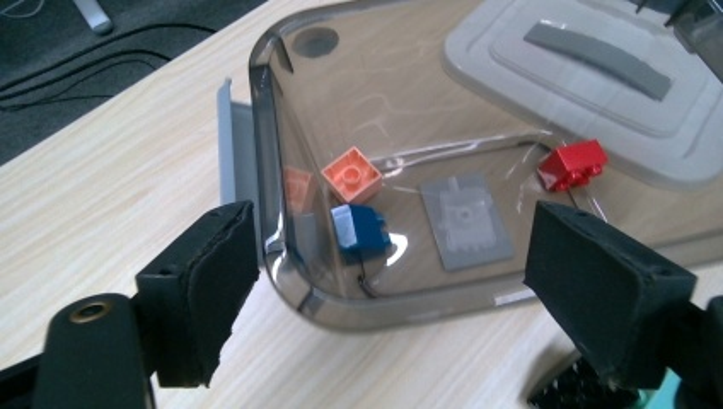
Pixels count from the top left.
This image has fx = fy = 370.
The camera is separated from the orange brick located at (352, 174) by 26.9 cm.
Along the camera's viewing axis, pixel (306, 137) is 24.2 cm out.
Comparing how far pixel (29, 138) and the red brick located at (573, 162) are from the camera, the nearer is the red brick located at (573, 162).
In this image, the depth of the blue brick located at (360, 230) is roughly 23.8 cm.
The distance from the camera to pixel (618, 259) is 6.8 cm.
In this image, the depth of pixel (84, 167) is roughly 31.3 cm.
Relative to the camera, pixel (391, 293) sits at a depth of 25.3 cm.
